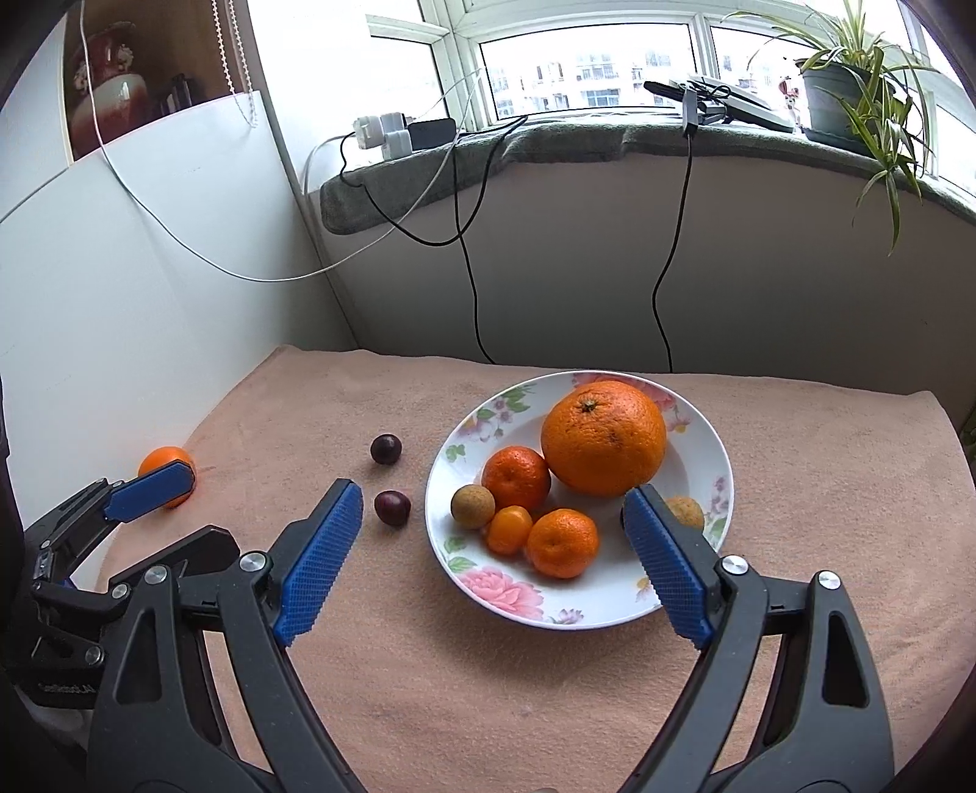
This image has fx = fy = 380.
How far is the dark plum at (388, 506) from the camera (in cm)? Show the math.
True span: about 2.5 cm
Endpoints: (373, 501), (409, 513)
Span in pixels = sqrt((409 - 373)^2 + (513 - 501)^2) = 38 px
Distance from the camera = focal length * true span / span in pixels = 380 * 2.5 / 38 = 25.0 cm
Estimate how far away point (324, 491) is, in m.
0.272
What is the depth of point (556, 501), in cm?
22.1
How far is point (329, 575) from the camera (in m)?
0.083
